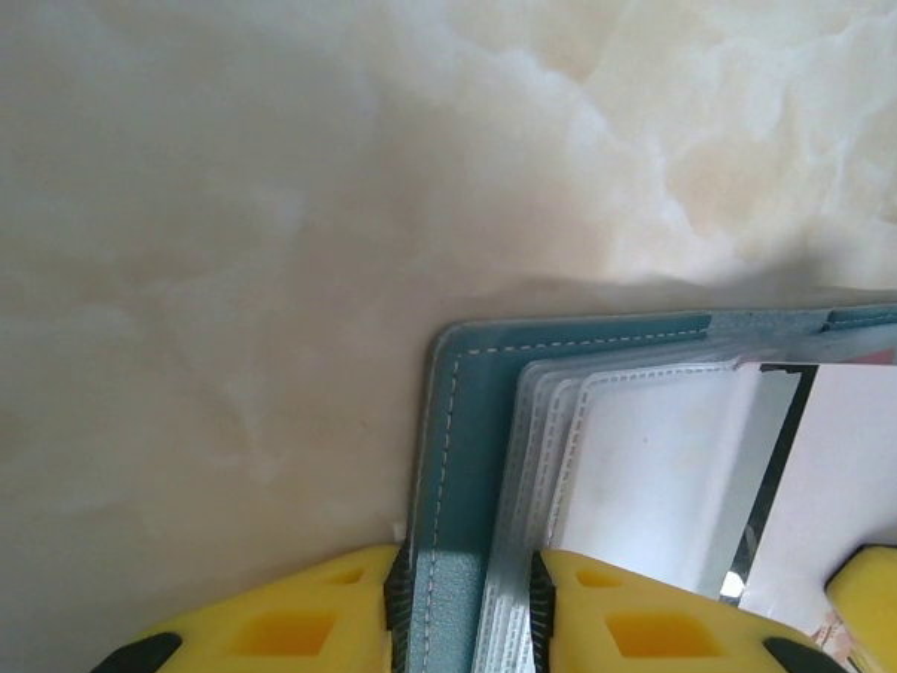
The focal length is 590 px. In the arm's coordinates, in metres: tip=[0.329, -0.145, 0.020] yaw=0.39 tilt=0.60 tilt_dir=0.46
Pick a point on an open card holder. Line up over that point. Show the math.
Open card holder: pixel (451, 447)
Going straight down, the gripper lands at: (471, 576)
Gap right in the image ≈ -0.002 m
Gap up in the image ≈ 0.022 m
Image right, in the arm's axes = (cos(yaw), sin(yaw)) = (cos(0.39), sin(0.39)) = (0.925, 0.380)
Image up, in the arm's axes = (-sin(yaw), cos(yaw)) = (-0.380, 0.925)
Move = gap right * image right + gap up * image up = -0.002 * (0.925, 0.380) + 0.022 * (-0.380, 0.925) = (-0.010, 0.020) m
New position = tip + move = (0.329, -0.145) + (-0.010, 0.020) = (0.319, -0.125) m
Distance to move = sqrt((-0.010)^2 + 0.020^2) = 0.022 m
Lined up before moving (within 0.02 m)? 0.022 >= 0.02, so no
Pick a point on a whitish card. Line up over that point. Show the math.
Whitish card: pixel (870, 447)
Going straight down, the gripper lands at: (471, 576)
Gap right in the image ≈ 0.081 m
Gap up in the image ≈ 0.007 m
Image right, in the arm's axes = (cos(yaw), sin(yaw)) = (cos(0.39), sin(0.39)) = (0.925, 0.380)
Image up, in the arm's axes = (-sin(yaw), cos(yaw)) = (-0.380, 0.925)
Move = gap right * image right + gap up * image up = 0.081 * (0.925, 0.380) + 0.007 * (-0.380, 0.925) = (0.072, 0.037) m
New position = tip + move = (0.329, -0.145) + (0.072, 0.037) = (0.401, -0.108) m
Distance to move = sqrt(0.072^2 + 0.037^2) = 0.081 m
Lined up before moving (within 0.02 m)? 0.081 >= 0.02, so no
